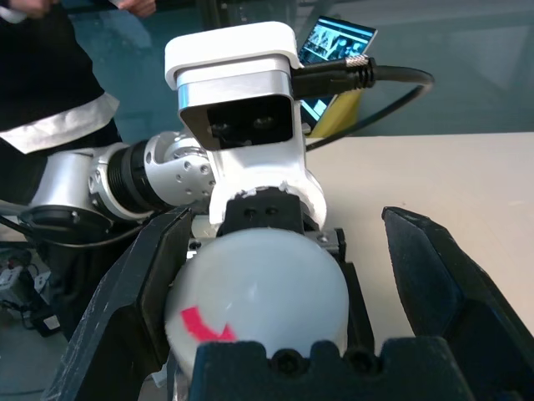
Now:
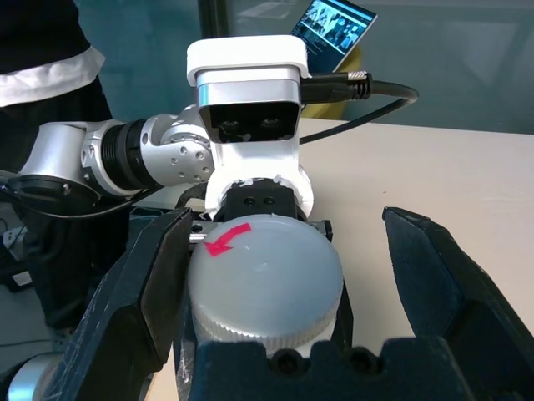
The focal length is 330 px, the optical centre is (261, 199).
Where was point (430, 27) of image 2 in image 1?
[434, 39]
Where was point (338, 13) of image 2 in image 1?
[339, 34]
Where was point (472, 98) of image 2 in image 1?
[489, 104]
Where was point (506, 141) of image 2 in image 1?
[532, 140]
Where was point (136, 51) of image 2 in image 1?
[150, 94]
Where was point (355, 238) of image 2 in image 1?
[376, 254]
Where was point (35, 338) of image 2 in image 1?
hidden
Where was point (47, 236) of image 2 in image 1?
[70, 277]
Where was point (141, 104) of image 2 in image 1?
hidden
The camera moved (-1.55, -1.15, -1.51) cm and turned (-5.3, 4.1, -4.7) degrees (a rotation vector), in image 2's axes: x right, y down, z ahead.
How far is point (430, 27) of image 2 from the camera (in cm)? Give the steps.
Match in image 1: (434, 39)
Lens distortion: small
With the camera's turn undone = (434, 39) rotated by (5.3, -4.1, 4.7) degrees = (426, 20)
Parallax in y = 20 − 27 = -7 px, too small to triangulate
Estimated depth ≈ 99.8 cm
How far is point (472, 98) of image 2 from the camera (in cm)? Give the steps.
Match in image 1: (489, 104)
Lens distortion: small
With the camera's turn undone = (489, 104) rotated by (5.3, -4.1, 4.7) degrees = (469, 93)
Parallax in y = 93 − 98 = -5 px, too small to triangulate
Estimated depth ≈ 115.9 cm
